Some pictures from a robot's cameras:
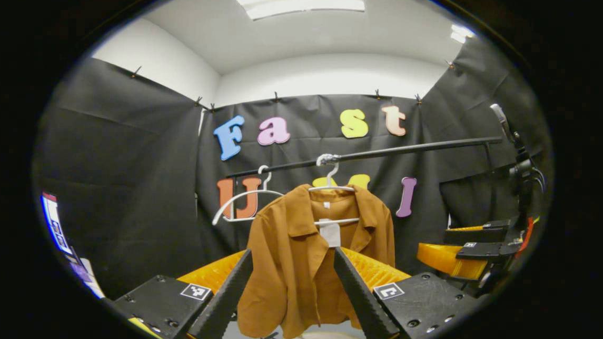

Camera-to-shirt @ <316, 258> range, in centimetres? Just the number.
31.8

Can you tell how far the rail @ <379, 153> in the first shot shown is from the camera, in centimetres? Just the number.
34.2

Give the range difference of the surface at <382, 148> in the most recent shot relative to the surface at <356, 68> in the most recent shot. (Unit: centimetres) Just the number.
-69.8

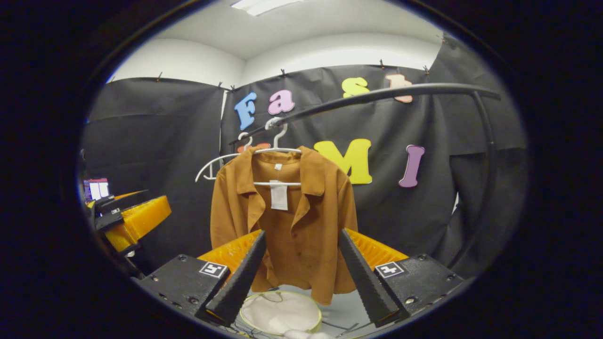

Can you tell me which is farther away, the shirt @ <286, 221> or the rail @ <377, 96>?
shirt

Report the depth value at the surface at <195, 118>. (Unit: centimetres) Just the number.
90.8

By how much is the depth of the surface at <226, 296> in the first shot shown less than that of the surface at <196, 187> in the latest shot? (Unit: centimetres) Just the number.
88.0

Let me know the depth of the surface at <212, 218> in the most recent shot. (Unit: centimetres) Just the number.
37.2

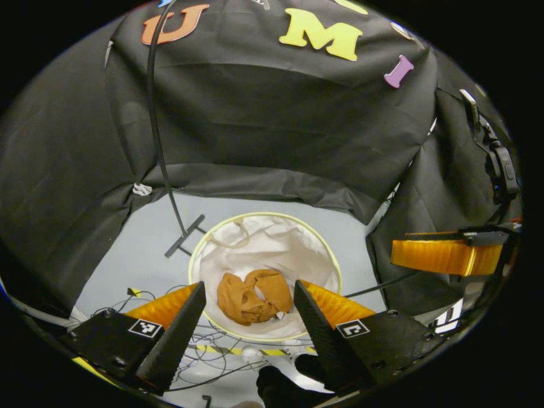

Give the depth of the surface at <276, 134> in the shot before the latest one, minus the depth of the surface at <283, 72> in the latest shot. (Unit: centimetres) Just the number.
50.7

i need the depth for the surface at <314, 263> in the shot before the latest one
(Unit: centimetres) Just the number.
38.8

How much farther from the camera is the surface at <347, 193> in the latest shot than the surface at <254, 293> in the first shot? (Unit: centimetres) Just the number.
81.3

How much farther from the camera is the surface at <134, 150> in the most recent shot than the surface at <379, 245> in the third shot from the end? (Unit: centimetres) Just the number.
36.2

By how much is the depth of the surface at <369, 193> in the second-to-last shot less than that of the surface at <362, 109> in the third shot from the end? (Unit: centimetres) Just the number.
18.1

